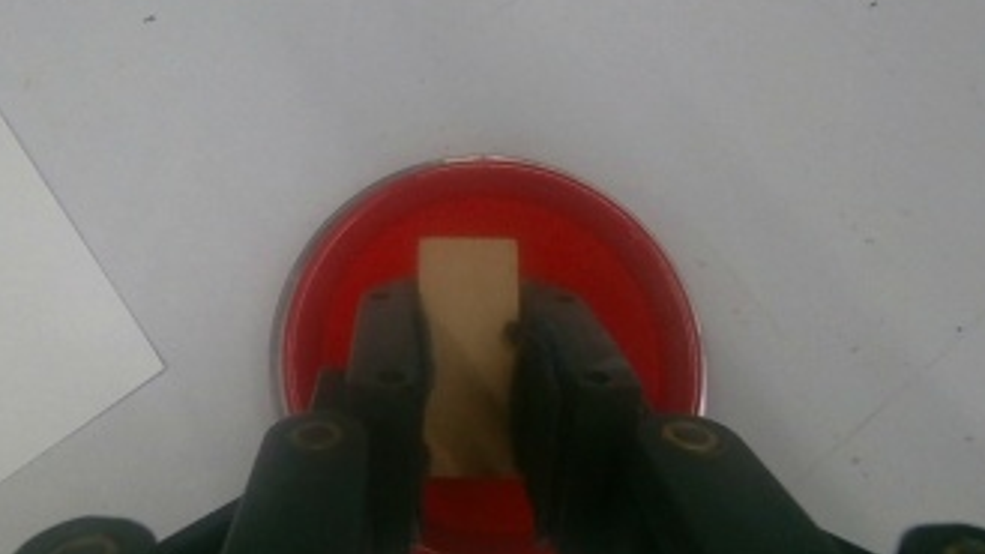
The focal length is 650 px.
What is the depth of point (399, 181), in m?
0.124
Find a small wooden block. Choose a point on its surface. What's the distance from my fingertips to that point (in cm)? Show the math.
Where the fingertips would meet: pixel (463, 355), depth ≈ 11.2 cm
Small wooden block: pixel (468, 265), depth ≈ 9.5 cm
Ahead = object depth - fingertip depth = 9.5 - 11.2 = -1.7 cm
Right of the fingertips ≈ -0.1 cm
Down from the fingertips ≈ -1.4 cm
Total distance = √(ahead² + right² + down²) = √((-1.7)² + (-0.1)² + (-1.4)²) = 2.2 cm
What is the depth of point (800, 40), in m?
0.152
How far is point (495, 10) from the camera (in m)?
0.152
